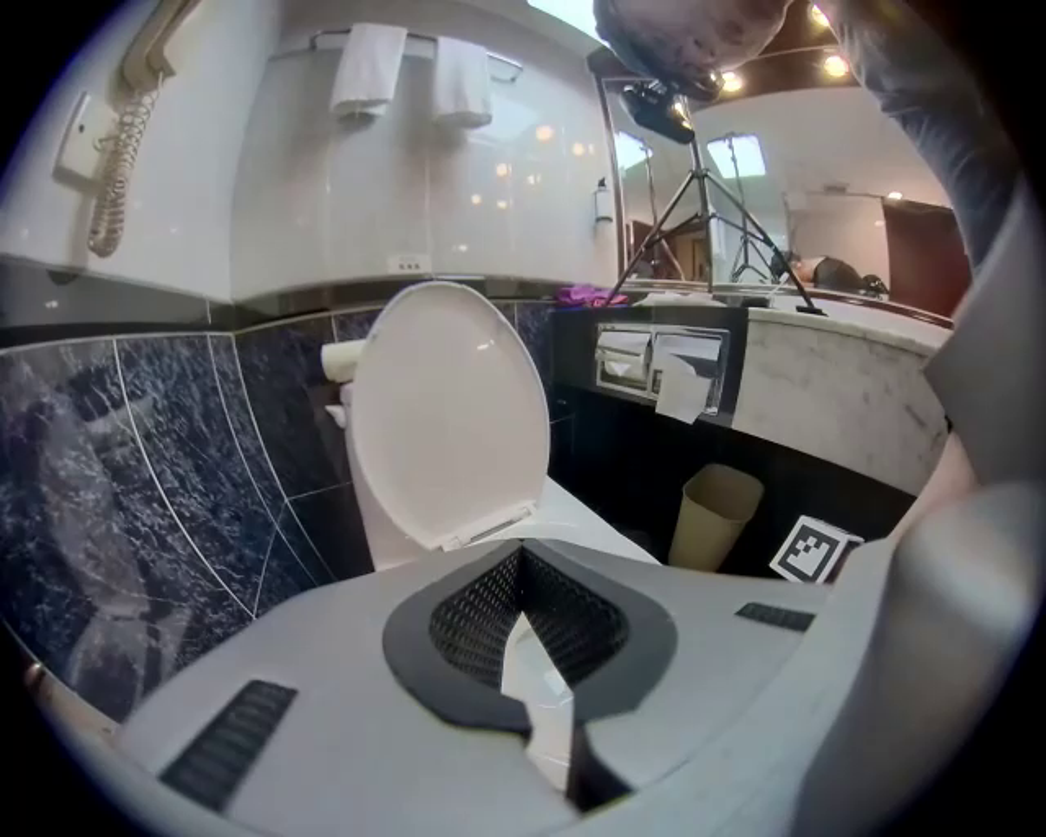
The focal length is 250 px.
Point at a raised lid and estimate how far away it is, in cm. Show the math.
Location: (451, 407)
Edges: (356, 453), (535, 371)
Span in pixels = sqrt((535 - 356)^2 + (453 - 371)^2) = 197 px
Physical span: about 34.4 cm
Depth = focal length * physical span / span in pixels = 250 * 34.4 / 197 = 43.7 cm
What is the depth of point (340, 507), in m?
0.55
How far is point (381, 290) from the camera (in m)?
0.48
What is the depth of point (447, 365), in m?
0.41
